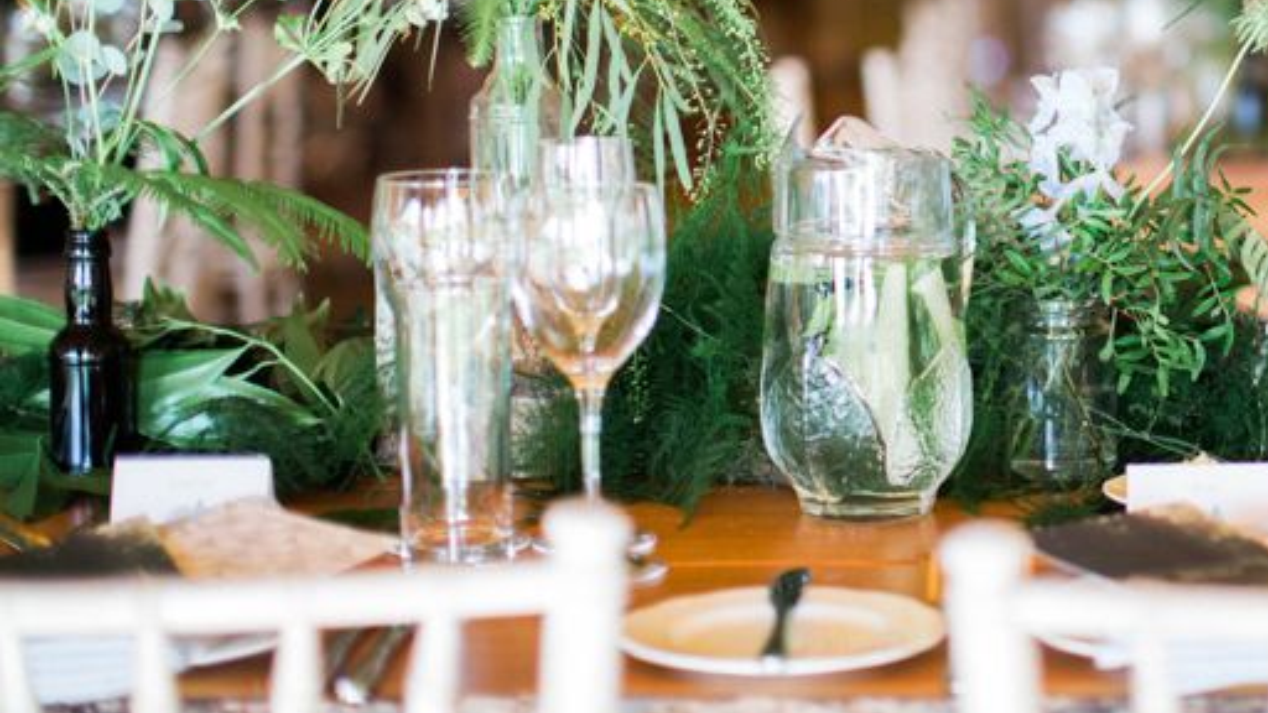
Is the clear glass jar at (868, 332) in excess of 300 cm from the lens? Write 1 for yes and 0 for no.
0
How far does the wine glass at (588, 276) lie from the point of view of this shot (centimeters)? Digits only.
180
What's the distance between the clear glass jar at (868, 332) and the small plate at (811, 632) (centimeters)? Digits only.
25
